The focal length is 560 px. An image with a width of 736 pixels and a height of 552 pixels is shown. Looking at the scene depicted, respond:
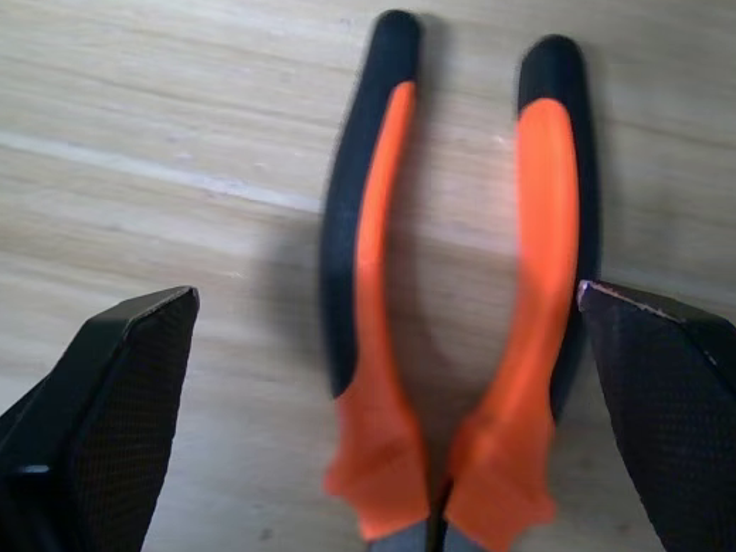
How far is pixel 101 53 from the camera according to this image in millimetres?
129

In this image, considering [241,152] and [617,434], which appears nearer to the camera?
[617,434]

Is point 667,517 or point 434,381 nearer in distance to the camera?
point 667,517

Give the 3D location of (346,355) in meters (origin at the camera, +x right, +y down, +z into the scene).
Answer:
(-0.004, 0.016, 0.112)

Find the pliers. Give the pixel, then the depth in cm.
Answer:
(539,300), 11.5 cm

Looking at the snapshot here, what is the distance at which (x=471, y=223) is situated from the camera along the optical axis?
12.6 cm

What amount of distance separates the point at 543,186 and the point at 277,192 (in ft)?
0.190

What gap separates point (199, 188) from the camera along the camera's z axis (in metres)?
0.125

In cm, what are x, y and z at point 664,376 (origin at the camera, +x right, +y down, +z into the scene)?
(4.0, 1.4, 7.8)

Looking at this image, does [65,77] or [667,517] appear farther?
[65,77]

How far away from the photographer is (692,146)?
5.09 inches

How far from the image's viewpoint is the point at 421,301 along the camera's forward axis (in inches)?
4.85

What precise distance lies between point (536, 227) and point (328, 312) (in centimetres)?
4.8

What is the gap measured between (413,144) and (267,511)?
8.6cm

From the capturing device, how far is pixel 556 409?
4.38 inches

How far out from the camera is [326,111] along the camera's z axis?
12.8cm

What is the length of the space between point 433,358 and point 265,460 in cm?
4.1

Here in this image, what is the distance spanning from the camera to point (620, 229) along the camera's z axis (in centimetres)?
12.7
